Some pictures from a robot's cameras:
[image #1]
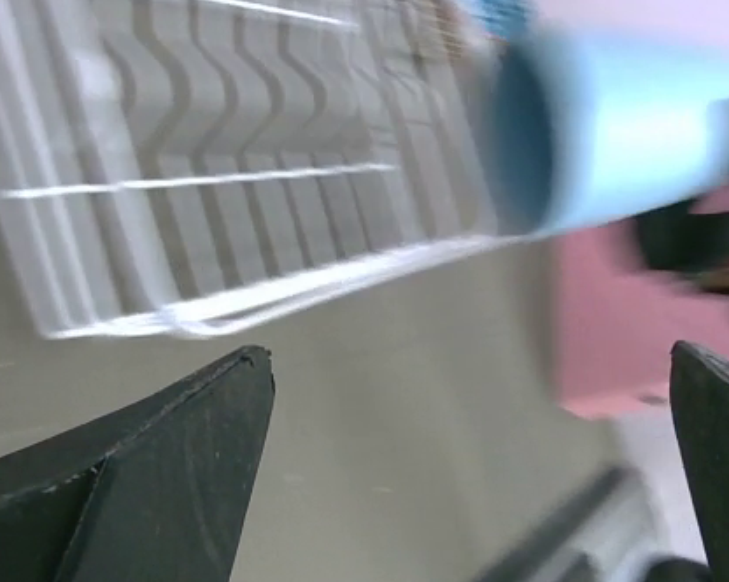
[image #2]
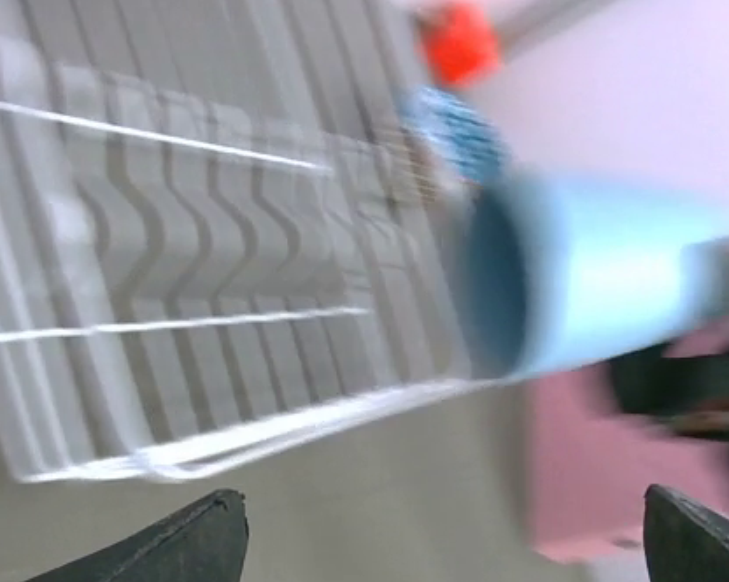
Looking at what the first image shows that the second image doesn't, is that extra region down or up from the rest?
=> down
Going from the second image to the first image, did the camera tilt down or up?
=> down
